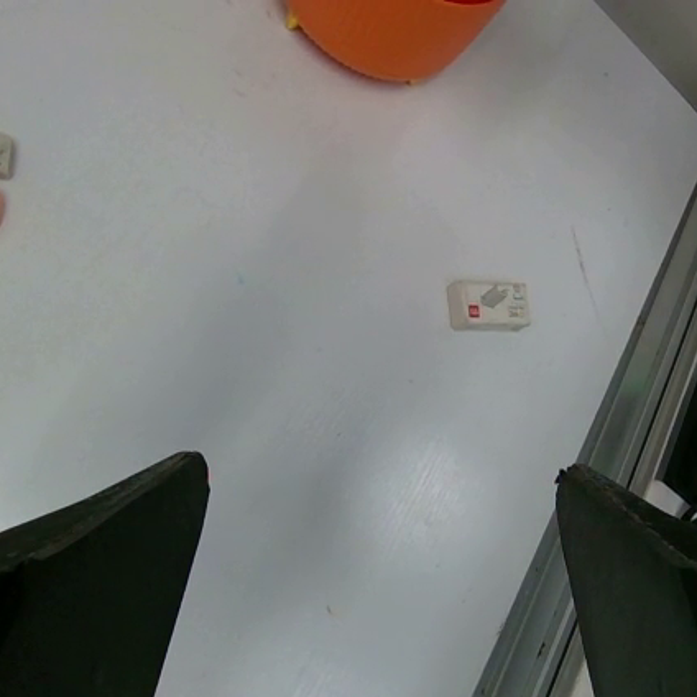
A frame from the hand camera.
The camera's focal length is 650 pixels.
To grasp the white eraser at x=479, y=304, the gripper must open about 3.2 cm.
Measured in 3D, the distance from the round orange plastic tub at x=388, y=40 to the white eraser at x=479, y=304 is 16.7 cm.
